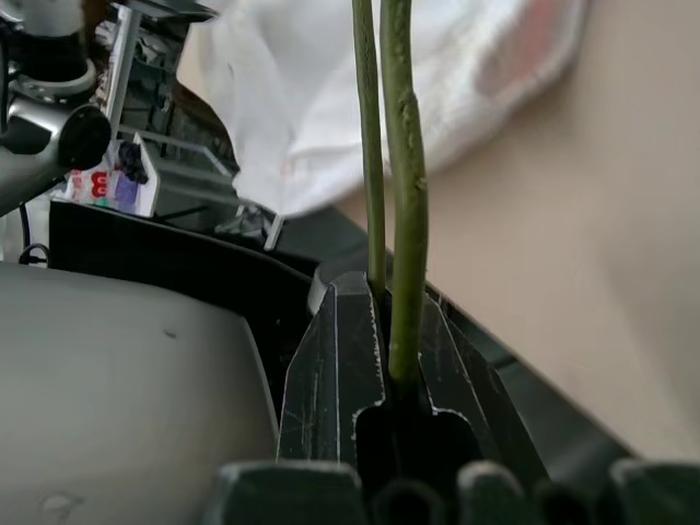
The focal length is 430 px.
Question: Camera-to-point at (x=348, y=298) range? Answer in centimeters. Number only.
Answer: 7.5

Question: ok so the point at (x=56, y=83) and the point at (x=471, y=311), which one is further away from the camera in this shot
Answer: point at (x=56, y=83)

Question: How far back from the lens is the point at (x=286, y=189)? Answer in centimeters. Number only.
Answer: 31.4

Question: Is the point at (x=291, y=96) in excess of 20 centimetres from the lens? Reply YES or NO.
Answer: YES

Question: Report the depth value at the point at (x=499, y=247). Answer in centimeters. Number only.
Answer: 18.6

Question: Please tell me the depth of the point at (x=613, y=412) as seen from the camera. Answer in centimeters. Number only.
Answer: 15.0

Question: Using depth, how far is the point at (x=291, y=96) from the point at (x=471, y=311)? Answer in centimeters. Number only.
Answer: 21.1

